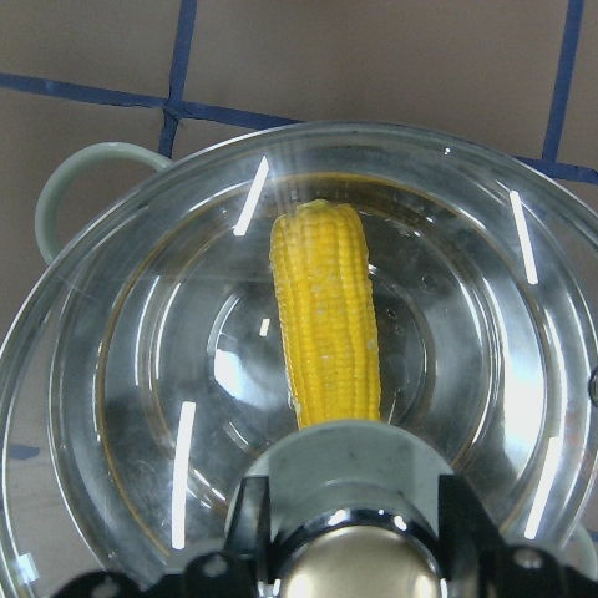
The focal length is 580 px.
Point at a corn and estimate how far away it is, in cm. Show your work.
Location: (320, 254)
Opposite edges: (280, 317), (373, 306)
Size in the image = sqrt((373 - 280)^2 + (317 - 306)^2) = 94 px
Actual size: about 4.6 cm
Distance from the camera = focal length * actual size / size in the image = 580 * 4.6 / 94 = 28.4 cm
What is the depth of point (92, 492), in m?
0.231
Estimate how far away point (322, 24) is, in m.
0.360
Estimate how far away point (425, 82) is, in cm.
36.4
